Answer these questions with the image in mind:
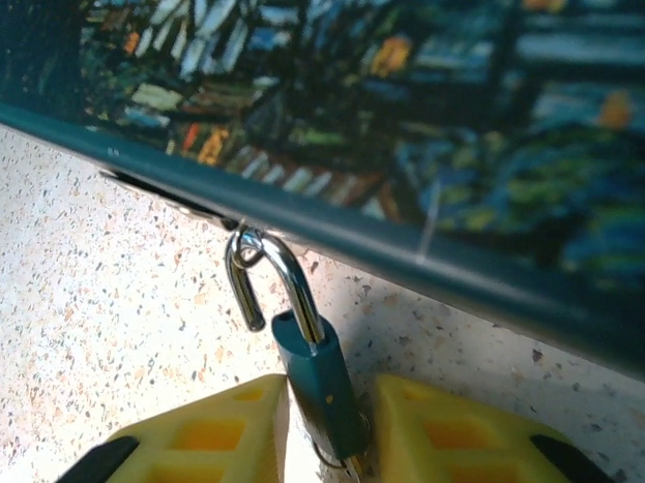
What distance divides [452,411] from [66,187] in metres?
0.20

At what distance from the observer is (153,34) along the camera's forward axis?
0.159 ft

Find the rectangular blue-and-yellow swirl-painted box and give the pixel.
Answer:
[427,106]

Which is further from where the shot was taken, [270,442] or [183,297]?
[183,297]

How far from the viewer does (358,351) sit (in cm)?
10.3

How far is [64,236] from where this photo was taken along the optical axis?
7.40 inches

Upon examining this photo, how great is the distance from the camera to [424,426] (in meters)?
0.07

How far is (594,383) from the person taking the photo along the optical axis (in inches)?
3.07

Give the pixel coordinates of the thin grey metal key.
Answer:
[342,465]

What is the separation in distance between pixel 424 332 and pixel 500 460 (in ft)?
0.13

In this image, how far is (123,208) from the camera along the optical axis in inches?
6.72

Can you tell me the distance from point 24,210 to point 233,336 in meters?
0.17

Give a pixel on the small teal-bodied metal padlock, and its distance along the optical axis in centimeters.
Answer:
(321, 380), 7.6 centimeters

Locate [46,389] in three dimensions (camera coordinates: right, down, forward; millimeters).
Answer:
(-112, 60, 163)

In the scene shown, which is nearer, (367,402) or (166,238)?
(367,402)

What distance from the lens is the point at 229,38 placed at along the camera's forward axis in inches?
1.66

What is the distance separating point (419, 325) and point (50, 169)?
0.21 meters

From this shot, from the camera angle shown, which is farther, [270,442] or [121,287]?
[121,287]

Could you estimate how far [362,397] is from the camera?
0.327 feet

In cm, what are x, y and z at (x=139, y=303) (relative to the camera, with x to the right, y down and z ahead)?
(-6.8, 2.3, 15.0)
